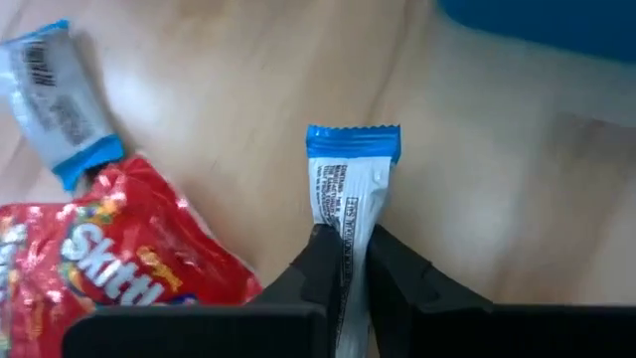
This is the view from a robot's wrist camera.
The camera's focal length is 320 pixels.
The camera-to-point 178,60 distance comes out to fifteen centimetres.
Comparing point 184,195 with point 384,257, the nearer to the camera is point 384,257.
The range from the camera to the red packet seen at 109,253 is eleven centimetres.
